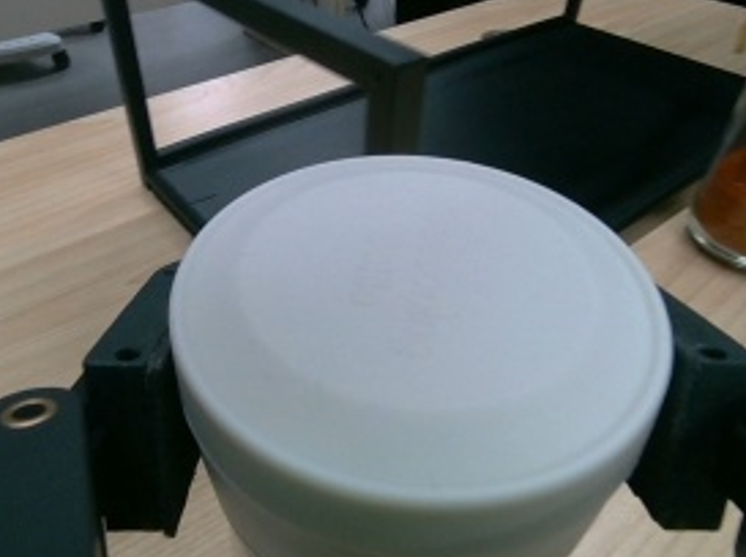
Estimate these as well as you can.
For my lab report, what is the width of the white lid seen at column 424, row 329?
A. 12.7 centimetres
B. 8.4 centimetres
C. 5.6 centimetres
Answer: C
